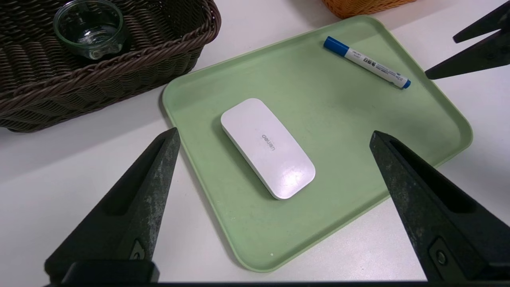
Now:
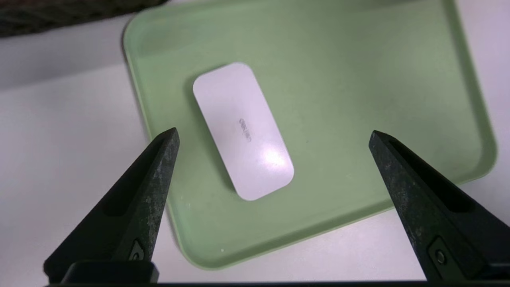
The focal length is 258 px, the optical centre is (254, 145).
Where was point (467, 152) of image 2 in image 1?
[447, 132]
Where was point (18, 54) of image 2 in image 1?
[84, 126]
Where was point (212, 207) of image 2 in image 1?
[254, 216]
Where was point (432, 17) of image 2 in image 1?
[380, 47]
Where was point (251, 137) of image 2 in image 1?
[274, 146]
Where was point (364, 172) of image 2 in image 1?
[371, 164]
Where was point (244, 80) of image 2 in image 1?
[258, 108]
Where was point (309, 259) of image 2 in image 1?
[350, 248]
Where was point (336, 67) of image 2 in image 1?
[323, 91]
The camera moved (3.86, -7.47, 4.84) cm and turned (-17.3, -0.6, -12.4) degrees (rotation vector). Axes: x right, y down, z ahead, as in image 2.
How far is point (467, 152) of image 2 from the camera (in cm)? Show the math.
In image 1: (447, 132)
Lens distortion: small
Without the rotation = (447, 132) rotated by (17.3, 0.6, 12.4) degrees = (465, 96)
Shift in y = 96 - 152 = -56 px
Pixels from centre = 96 - 145 = -49 px
Depth = (focal length * move down - pixels from centre * move ahead) / shift = (258 * (-7.47) - (-49) * 4.84) / (-56) = (-1927.26 - (-237.16)) / (-56) = -1690.1 / (-56) = 30.2 cm
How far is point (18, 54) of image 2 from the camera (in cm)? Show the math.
In image 1: (84, 126)
Lens distortion: small
Without the rotation = (84, 126) rotated by (17.3, 0.6, 12.4) degrees = (90, 4)
Shift in x = 90 - 18 = 72 px
Pixels from centre = 90 - 254 = -164 px
Depth = (focal length * move right - pixels from centre * move ahead) / shift = (258 * 3.86 - (-164) * 4.84) / 72 = (995.88 - (-793.76)) / 72 = 1789.64 / 72 = 24.9 cm
